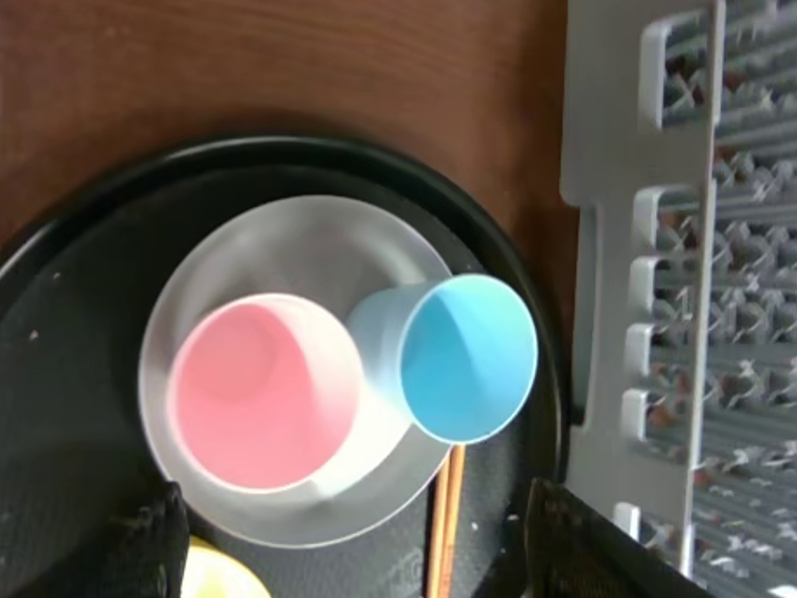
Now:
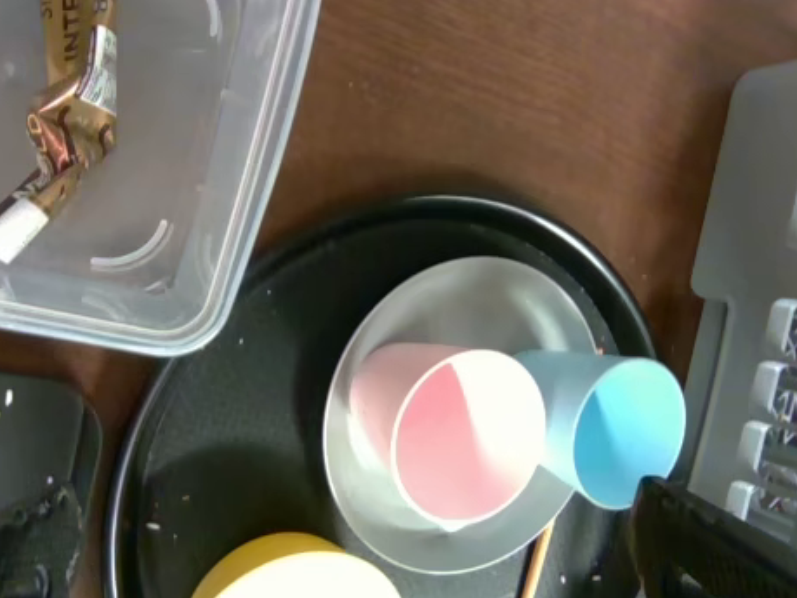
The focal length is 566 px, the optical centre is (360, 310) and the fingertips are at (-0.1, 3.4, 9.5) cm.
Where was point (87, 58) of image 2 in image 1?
out of view
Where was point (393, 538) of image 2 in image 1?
[262, 519]
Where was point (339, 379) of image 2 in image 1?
[153, 358]
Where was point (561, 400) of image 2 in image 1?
[390, 337]
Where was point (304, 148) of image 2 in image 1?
[68, 111]
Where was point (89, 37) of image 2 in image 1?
out of view
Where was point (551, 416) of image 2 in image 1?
[379, 356]
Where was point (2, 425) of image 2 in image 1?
out of view
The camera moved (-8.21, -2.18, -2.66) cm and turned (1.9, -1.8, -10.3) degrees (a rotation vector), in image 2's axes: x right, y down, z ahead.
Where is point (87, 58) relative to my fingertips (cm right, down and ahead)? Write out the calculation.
Same point in image 1: out of view, so can't triangulate
Estimated depth ≈ 21.9 cm
Right of the camera ≈ -10.7 cm
Down from the camera ≈ -9.9 cm
Offset = (right, down, depth) − fingertips = (-10.7, -9.9, 21.9) − (-0.1, 3.4, 9.5) = (-10.6, -13.3, 12.4) cm
Would closing now pinch that exact spot? no
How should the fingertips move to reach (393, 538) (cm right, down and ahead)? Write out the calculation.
Same point in image 1: (262, 519)
Lens distortion: small
Corrected for the turn = (262, 519) rotated by (-1.9, 1.8, 10.3) degrees = (241, 520)
Shift in x = 241 − 393 = -152 px
Pixels from centre = 241 − 360 = -119 px
Depth = (focal length × move right − pixels from centre × move ahead) / shift = (566 × (-8.21) − (-119) × (-2.66)) / (-152) = (-4646.86 − 316.54) / (-152) = -4963.4 / (-152) = 32.7 cm
Right of the camera = (x − centre x) × depth / focal length = (393 − 360) × 32.7 / 566 = 1.9 cm
Down from the camera = (y − centre y) × depth / focal length = (538 − 310) × 32.7 / 566 = 13.2 cm
Offset = (right, down, depth) − fingertips = (1.9, 13.2, 32.7) − (-0.1, 3.4, 9.5) = (2.0, 9.8, 23.2) cm
Would closing now pinch that exact spot? no
